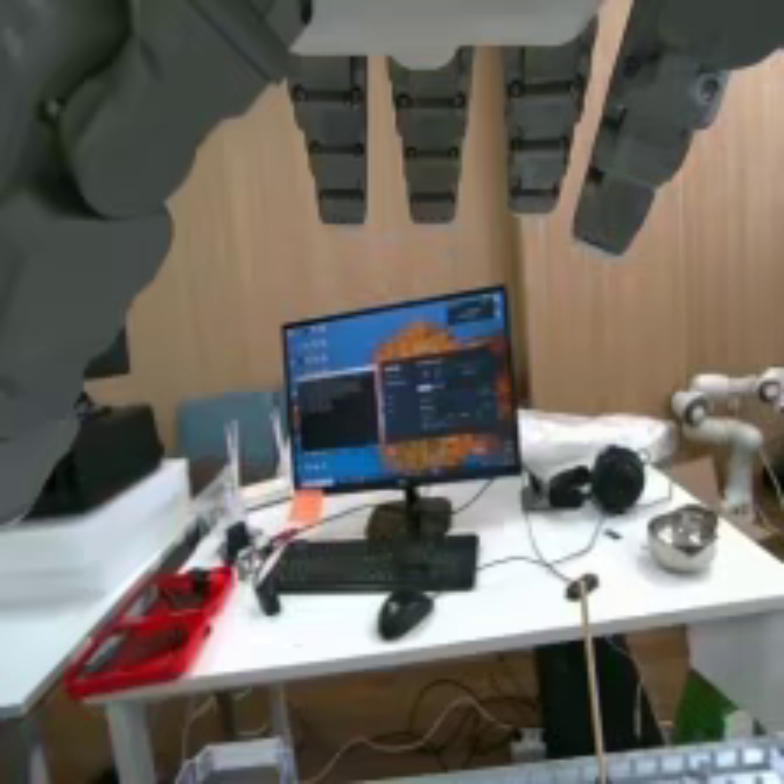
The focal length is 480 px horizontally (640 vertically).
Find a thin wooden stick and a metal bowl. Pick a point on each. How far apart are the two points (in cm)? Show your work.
Thin wooden stick: pixel (593, 680), depth: about 39.2 cm
Metal bowl: pixel (680, 540), depth: about 83.1 cm
Difference in the image plane: about 33.4 cm
Depth difference = 83.1 - 39.2 = 43.9 cm
Distance = sqrt(difference in the image plane^2 + depth difference^2) = sqrt(33.4^2 + 43.9^2) = 55.2 cm
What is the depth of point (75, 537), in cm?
104.9
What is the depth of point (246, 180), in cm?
281.4
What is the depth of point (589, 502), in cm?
111.5
